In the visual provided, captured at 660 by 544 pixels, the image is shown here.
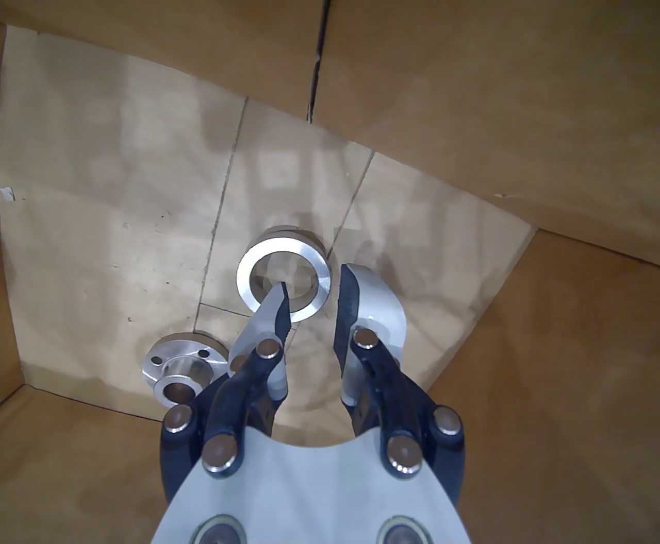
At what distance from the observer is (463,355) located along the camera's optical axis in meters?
0.172

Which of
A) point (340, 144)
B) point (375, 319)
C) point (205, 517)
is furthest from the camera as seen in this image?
point (340, 144)

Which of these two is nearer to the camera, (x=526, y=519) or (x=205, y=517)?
(x=205, y=517)

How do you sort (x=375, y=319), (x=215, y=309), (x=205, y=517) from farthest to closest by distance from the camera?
(x=215, y=309) → (x=375, y=319) → (x=205, y=517)

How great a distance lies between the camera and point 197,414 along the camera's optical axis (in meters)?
0.072

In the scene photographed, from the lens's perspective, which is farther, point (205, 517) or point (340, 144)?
point (340, 144)

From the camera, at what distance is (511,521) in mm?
108

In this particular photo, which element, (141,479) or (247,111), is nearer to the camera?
(247,111)

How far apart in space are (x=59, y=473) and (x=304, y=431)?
15.9cm

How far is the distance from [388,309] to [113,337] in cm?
17.2

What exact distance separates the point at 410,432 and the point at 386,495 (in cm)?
1.4

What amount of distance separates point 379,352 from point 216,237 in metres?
0.105

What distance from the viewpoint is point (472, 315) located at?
0.168 meters

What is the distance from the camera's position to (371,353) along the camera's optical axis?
84 mm

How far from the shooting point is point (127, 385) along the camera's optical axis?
17.3 cm

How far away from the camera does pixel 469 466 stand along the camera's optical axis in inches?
5.48

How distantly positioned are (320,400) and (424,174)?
0.551 feet

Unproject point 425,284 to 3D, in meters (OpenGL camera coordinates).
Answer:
(0.063, -0.007, -0.156)

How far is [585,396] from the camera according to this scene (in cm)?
9.9

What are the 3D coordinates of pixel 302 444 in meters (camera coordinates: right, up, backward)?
(-0.017, -0.142, -0.208)

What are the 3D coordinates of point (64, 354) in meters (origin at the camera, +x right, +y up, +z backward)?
(-0.173, -0.053, -0.159)

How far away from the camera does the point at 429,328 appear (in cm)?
17.0

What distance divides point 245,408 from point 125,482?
0.527 ft
